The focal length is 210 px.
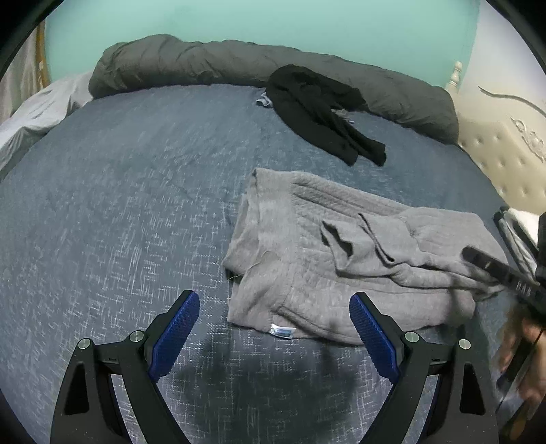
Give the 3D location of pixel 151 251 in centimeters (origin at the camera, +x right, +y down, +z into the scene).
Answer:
(-13.3, 2.2, 20.0)

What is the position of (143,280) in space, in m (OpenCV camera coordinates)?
(-0.133, 0.049, 0.180)

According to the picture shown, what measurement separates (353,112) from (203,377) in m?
0.887

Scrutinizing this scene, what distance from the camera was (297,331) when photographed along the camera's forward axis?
0.575ft

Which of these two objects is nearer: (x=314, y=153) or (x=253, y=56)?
(x=314, y=153)

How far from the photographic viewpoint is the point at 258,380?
15.1cm

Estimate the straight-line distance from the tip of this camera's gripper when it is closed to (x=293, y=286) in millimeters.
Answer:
38

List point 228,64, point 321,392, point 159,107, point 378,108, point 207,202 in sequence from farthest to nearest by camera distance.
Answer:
1. point 378,108
2. point 228,64
3. point 159,107
4. point 207,202
5. point 321,392

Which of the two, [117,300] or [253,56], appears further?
[253,56]

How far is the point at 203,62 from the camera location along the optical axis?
551 millimetres

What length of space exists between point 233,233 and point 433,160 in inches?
30.73

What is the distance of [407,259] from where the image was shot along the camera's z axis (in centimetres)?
19.9

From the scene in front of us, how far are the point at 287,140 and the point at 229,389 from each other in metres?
0.425

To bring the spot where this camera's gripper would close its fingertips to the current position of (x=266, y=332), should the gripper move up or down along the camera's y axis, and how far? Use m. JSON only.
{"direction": "down", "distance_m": 0.060}

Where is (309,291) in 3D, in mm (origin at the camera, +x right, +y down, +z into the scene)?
(30, 52, 174)

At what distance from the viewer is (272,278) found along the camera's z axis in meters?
0.165

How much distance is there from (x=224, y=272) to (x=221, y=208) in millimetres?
87

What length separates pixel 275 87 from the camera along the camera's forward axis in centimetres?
56.2

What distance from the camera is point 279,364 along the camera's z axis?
16.4cm

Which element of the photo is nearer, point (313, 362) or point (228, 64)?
point (313, 362)

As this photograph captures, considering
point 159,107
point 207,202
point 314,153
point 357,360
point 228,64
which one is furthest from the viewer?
point 228,64

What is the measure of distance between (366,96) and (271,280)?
87.2cm

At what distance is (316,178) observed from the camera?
244 mm

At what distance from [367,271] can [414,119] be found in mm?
940

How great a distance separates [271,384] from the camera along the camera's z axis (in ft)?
0.494

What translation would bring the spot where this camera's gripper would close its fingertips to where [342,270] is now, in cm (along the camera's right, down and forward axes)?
(6.3, 0.2, 5.5)

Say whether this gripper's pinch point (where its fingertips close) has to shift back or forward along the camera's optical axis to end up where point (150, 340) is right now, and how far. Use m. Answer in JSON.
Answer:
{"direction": "back", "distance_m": 0.066}
